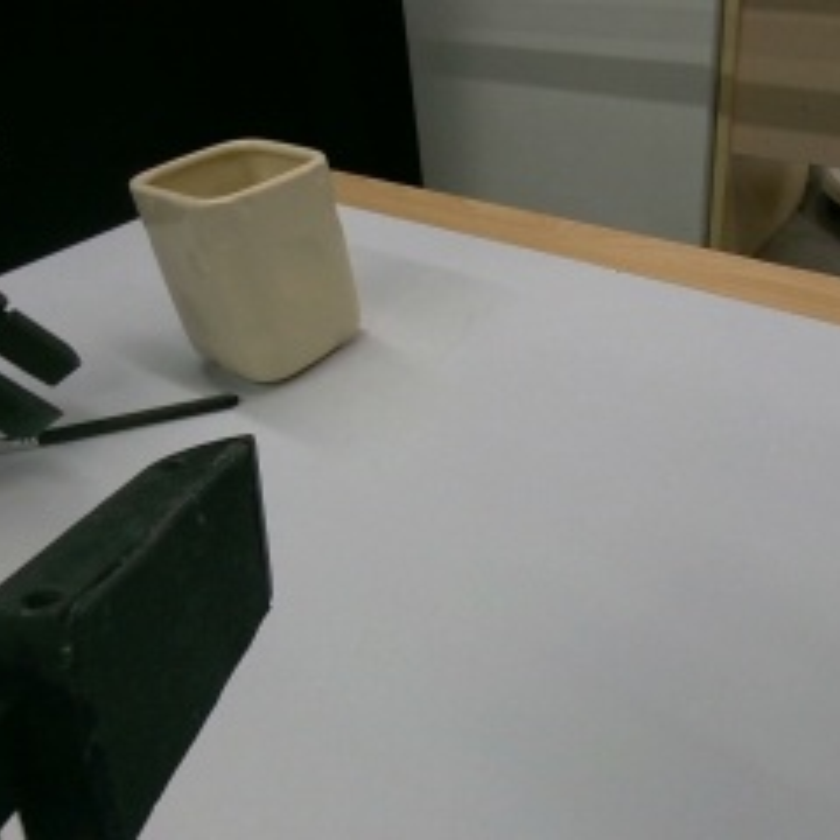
The width across the cup works out to 96 millimetres.
Measured end to end, the cup is approximately 135 millimetres.
The range from the camera to the cup is 370 millimetres.
